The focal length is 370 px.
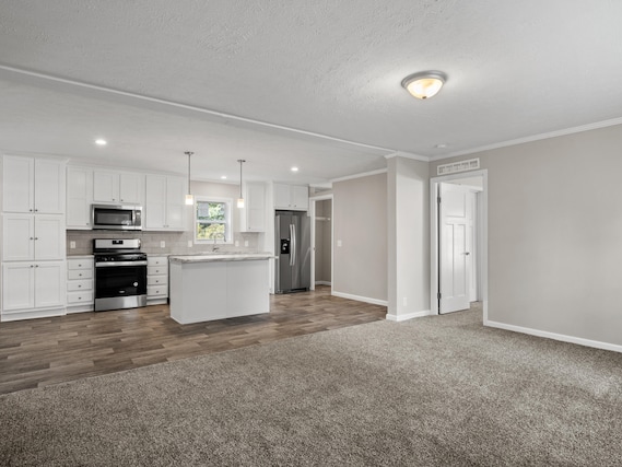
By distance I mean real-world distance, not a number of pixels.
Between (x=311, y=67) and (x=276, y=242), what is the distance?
5583mm

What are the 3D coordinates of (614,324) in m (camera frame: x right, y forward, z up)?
(3.14, 3.78, -0.94)

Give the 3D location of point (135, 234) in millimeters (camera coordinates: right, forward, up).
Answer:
(-3227, 6770, -20)

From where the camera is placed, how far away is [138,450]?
2087 millimetres

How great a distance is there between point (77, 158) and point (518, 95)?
234 inches

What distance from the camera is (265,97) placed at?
3220 millimetres

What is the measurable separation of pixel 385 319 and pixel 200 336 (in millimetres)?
2551

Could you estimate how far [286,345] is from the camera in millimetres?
4072

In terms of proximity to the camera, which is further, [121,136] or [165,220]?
[165,220]

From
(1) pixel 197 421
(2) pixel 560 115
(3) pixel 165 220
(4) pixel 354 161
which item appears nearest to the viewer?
(1) pixel 197 421

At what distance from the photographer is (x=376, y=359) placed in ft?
11.8

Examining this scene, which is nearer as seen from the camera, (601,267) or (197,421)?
(197,421)

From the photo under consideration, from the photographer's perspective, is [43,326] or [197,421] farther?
[43,326]

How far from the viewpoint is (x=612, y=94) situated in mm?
3114

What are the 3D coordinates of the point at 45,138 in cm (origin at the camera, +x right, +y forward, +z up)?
(-330, 459, 118)

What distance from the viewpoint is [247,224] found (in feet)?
25.9

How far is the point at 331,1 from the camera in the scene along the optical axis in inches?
75.2

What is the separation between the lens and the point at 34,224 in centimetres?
551

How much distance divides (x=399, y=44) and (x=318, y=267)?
24.2ft

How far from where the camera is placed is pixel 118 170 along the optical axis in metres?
6.41

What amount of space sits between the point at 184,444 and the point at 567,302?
4.16 m

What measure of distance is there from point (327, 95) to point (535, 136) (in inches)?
110

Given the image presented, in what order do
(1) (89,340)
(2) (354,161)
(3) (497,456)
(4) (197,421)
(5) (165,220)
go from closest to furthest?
(3) (497,456)
(4) (197,421)
(1) (89,340)
(2) (354,161)
(5) (165,220)
